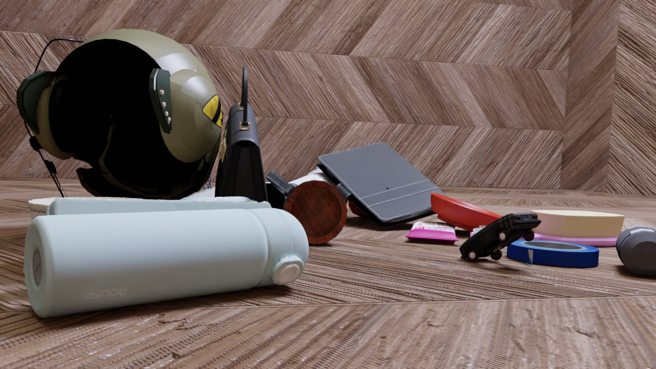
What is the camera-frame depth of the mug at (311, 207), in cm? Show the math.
Opposite edges: (271, 171), (335, 237)
Actual size parallel to the image plane ≈ 12.5 cm
Size in the image = √((335 − 271)² + (237 − 171)²) = 92 px
Focal length ≈ 540 px
Depth = focal length × actual size ÷ size in the image = 540 × 12.5 ÷ 92 = 73.4 cm
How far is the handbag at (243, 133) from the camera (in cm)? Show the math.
Opposite edges: (244, 66), (263, 201)
Actual size parallel to the image plane ≈ 17.3 cm
Size in the image = √((263 − 244)² + (201 − 66)²) = 136 px
Depth = focal length × actual size ÷ size in the image = 540 × 17.3 ÷ 136 = 68.7 cm
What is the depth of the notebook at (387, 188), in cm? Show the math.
Opposite edges: (318, 157), (441, 192)
Actual size parallel to the image plane ≈ 22.7 cm
Size in the image = √((441 − 318)² + (192 − 157)²) = 128 px
Depth = focal length × actual size ÷ size in the image = 540 × 22.7 ÷ 128 = 95.8 cm
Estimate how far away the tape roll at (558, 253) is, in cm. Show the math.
Opposite edges: (507, 249), (598, 257)
Actual size parallel to the image plane ≈ 10.6 cm
Size in the image = √((598 − 507)² + (257 − 249)²) = 91 px
Depth = focal length × actual size ÷ size in the image = 540 × 10.6 ÷ 91 = 62.9 cm
